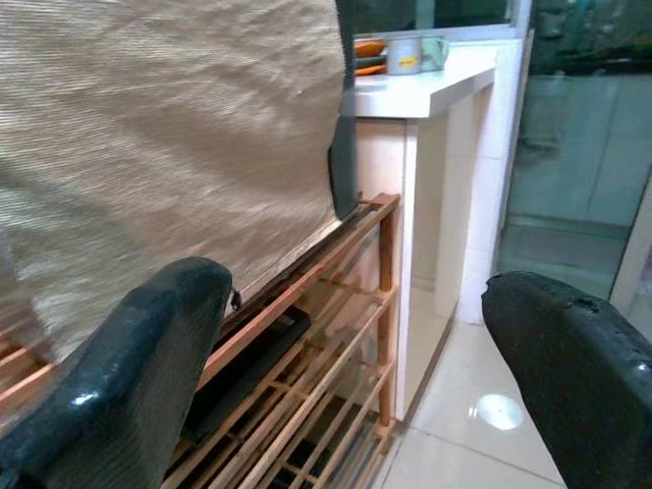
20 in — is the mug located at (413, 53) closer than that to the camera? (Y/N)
N
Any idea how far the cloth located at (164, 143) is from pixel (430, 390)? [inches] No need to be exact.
39 in
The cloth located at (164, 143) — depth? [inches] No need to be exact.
11 in
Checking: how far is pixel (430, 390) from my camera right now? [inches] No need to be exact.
42 in
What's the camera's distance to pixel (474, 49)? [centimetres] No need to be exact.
97 cm
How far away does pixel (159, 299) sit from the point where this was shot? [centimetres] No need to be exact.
7 cm
